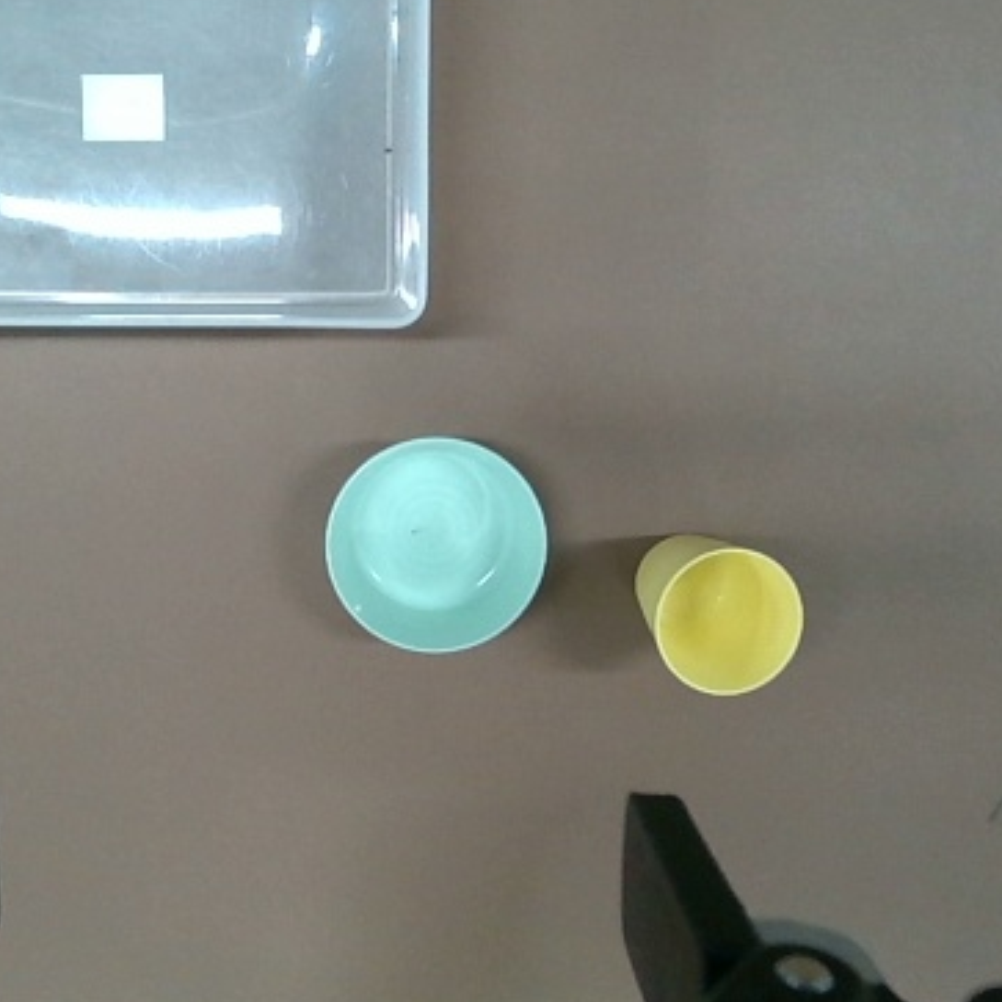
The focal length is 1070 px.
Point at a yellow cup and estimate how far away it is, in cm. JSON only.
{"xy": [719, 605], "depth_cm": 60.0}
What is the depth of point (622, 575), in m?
0.63
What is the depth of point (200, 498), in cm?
62.2
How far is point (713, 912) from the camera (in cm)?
11.7
